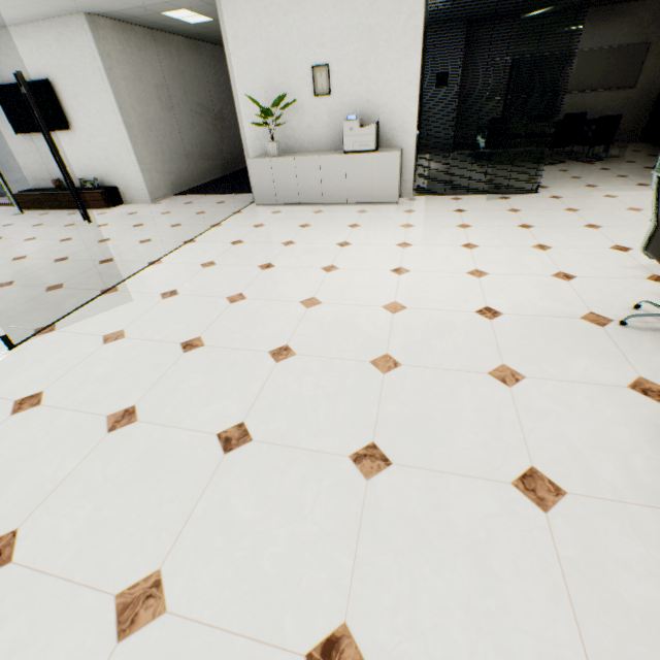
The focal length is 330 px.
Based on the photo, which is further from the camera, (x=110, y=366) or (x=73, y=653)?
(x=110, y=366)

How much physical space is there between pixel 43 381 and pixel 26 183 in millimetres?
8080

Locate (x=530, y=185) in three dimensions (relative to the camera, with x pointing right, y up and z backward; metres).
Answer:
(3.69, 2.67, -6.08)

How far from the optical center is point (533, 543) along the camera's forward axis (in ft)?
4.24

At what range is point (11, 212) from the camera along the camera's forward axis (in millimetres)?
7309

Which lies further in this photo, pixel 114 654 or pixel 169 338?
pixel 169 338

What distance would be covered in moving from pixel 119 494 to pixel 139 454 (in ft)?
0.73

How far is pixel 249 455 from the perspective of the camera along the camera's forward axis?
1716 mm

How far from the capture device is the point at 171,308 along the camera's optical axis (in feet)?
10.2

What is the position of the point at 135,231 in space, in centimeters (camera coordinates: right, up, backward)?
(-316, 160, -537)

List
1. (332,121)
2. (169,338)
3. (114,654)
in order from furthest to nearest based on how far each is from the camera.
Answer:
(332,121) > (169,338) > (114,654)

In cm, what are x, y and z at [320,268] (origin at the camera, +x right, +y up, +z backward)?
(-11, 67, -362)

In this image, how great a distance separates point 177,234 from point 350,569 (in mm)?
5087

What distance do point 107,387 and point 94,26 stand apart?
691cm

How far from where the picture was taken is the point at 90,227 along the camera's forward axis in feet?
19.0

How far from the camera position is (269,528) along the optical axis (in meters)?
1.41

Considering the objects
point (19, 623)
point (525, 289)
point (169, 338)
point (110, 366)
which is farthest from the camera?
point (525, 289)

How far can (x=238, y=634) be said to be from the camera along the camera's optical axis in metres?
1.13

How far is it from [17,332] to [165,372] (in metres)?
1.76

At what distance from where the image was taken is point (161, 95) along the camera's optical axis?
7098 mm

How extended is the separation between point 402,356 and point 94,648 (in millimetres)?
1970

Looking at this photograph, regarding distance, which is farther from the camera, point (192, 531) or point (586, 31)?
point (586, 31)

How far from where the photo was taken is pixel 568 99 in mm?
9148
